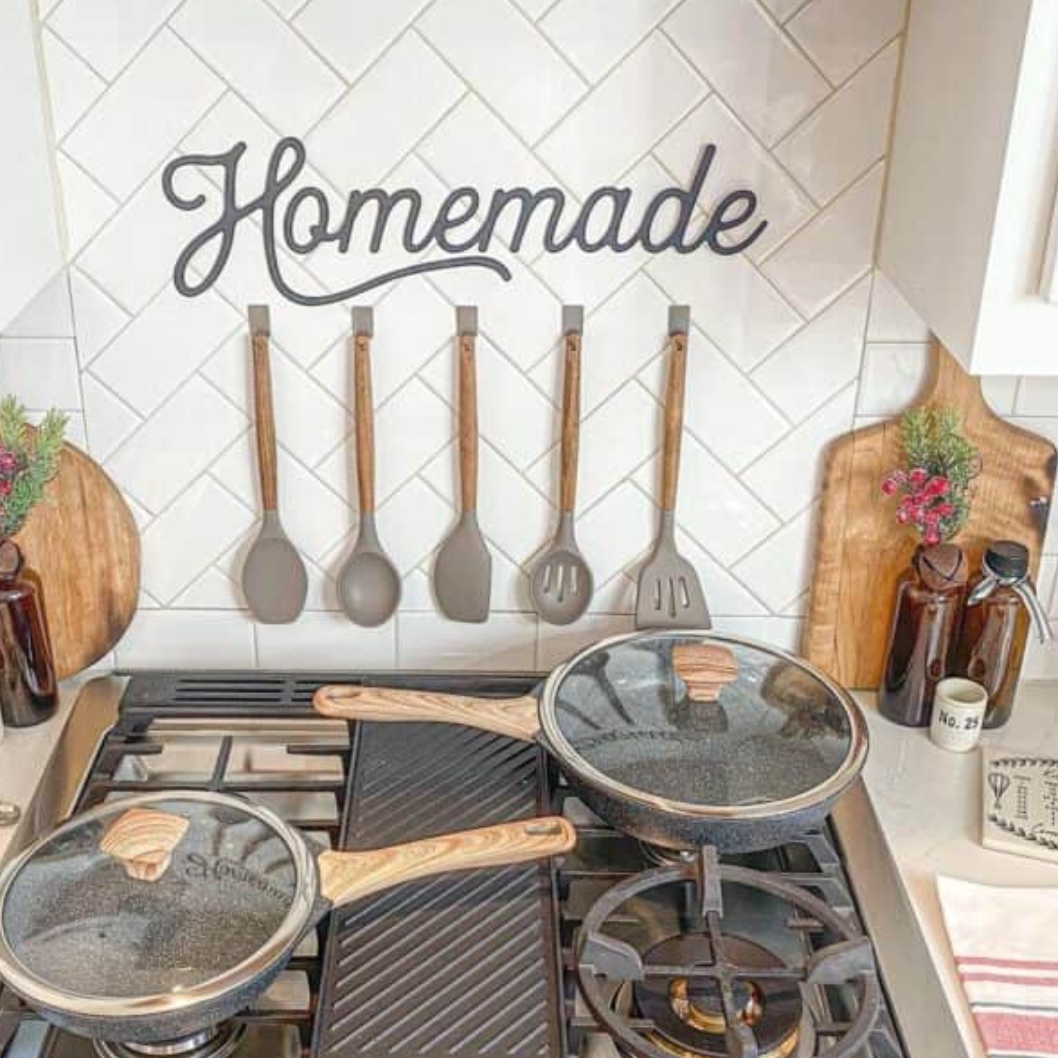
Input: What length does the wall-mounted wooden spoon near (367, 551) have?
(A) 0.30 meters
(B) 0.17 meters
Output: A
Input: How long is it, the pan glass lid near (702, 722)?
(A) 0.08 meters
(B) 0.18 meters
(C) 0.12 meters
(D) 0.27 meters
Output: D
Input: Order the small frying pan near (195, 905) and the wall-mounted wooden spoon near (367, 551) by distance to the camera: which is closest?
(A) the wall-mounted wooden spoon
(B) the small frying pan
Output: B
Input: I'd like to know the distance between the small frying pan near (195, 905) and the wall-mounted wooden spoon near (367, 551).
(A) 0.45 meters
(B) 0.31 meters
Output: A
